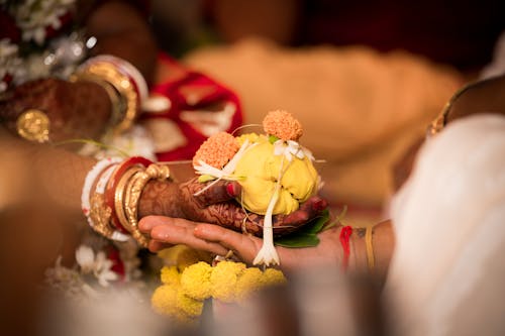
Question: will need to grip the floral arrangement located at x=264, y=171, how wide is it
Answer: Approximately 12.0 centimeters.

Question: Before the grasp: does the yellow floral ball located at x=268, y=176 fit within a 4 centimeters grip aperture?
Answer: nope

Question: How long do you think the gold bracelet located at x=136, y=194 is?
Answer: I'd put the gold bracelet located at x=136, y=194 at 7.3 centimeters.

